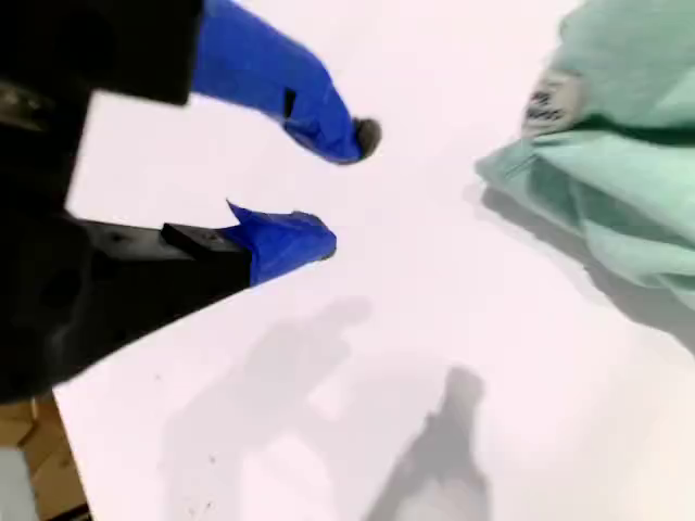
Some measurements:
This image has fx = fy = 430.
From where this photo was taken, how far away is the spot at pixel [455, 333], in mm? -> Looks like 155 millimetres.
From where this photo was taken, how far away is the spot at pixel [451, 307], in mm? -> Looks like 158 millimetres.
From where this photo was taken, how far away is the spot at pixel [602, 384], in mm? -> Looks like 123 millimetres.
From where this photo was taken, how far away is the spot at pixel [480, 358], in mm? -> Looks like 147 millimetres.
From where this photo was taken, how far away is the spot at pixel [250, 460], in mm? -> Looks like 198 millimetres.
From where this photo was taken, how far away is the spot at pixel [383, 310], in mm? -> Looks like 176 millimetres.
